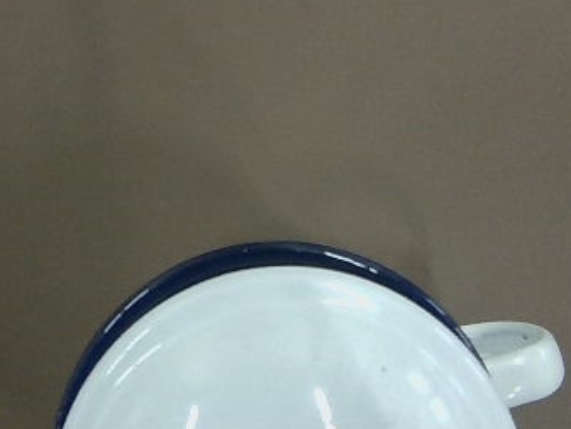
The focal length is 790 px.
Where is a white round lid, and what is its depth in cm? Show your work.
Position in the image: (268, 380)
Edge pixels: (66, 409), (507, 409)
Size in pixels = 507 - 66 = 441 px
True size: about 10.3 cm
Distance from the camera = focal length * true size / size in pixels = 790 * 10.3 / 441 = 18.5 cm
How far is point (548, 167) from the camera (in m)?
0.292
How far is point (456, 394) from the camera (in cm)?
18.2
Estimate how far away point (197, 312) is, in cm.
17.9
